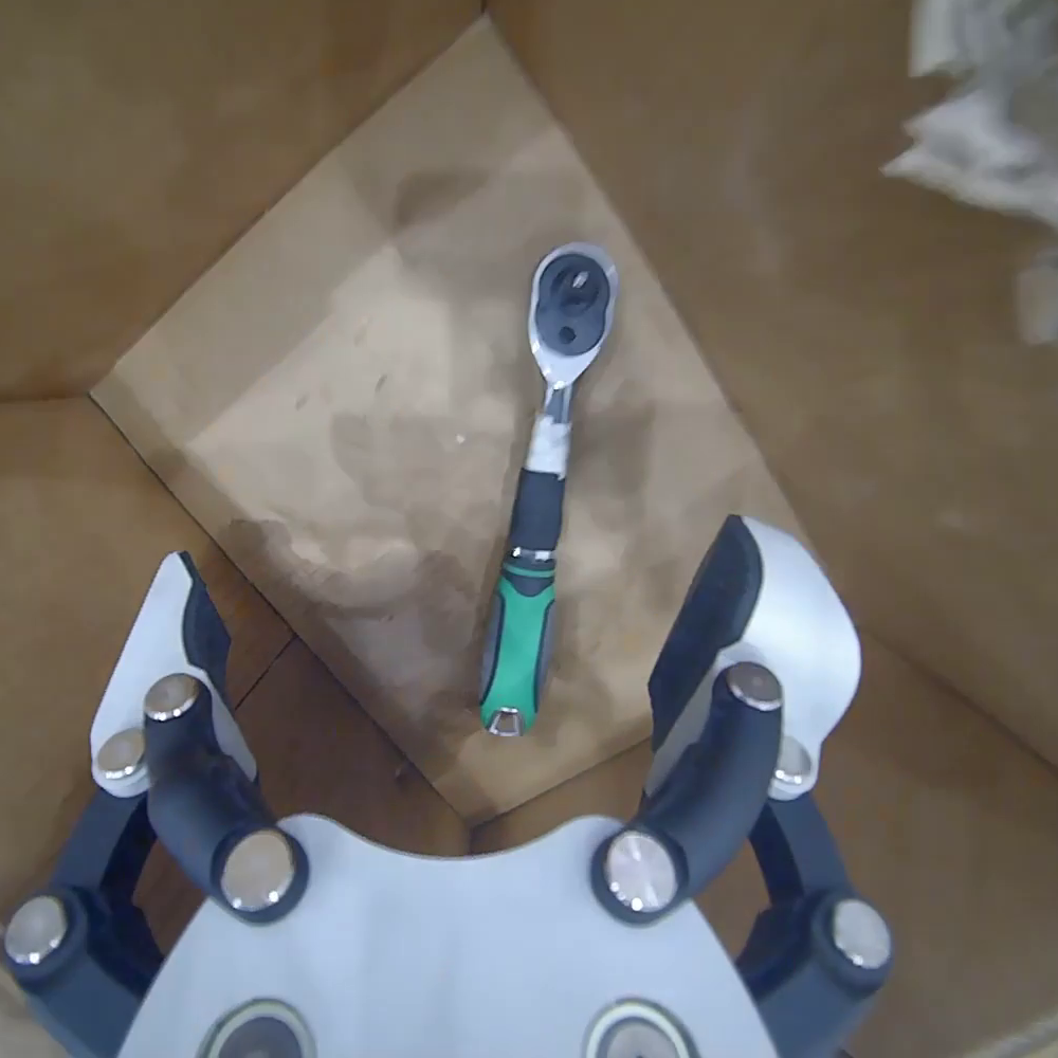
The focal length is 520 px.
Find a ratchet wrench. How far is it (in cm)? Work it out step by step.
Pixel: (542, 491)
Opposite edges: (515, 737), (580, 244)
Size in the image = sqrt((580 - 515)^2 + (737 - 244)^2) = 497 px
True size: about 19.9 cm
Depth = focal length * true size / size in the image = 520 * 19.9 / 497 = 20.8 cm
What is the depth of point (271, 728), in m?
0.205
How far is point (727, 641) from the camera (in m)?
0.086
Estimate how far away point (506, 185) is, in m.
0.183
